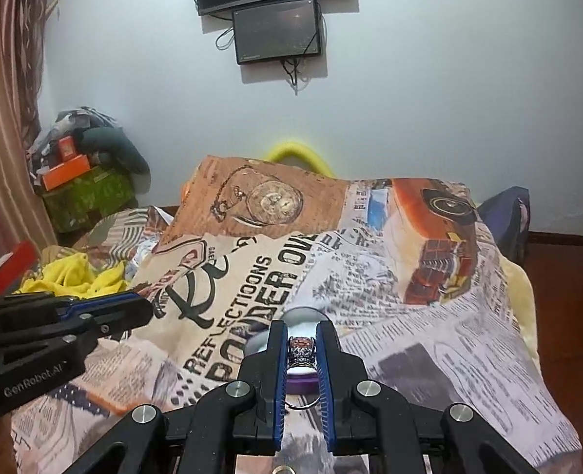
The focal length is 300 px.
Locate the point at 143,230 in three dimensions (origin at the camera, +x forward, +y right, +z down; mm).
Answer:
(1023, -550, -31)

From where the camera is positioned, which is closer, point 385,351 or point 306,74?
point 385,351

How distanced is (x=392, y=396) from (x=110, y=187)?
6.048 ft

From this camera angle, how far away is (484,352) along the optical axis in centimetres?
26.3

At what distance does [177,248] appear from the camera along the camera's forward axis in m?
0.628

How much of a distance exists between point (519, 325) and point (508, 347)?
0.173 meters

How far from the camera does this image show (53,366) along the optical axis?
0.288ft

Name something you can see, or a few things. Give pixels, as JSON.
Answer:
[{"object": "ring", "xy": [300, 353]}]

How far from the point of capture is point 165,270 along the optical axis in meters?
0.590

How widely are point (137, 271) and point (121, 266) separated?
46mm

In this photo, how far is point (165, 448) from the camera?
2.35 inches

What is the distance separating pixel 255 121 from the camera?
56.76 inches

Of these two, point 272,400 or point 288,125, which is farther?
point 288,125

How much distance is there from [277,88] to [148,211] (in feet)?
2.709

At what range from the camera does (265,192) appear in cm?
70.9

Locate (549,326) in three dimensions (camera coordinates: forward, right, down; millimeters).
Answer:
(883, 1094, 359)

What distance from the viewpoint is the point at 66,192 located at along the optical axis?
51.13 inches

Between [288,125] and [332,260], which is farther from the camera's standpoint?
[288,125]
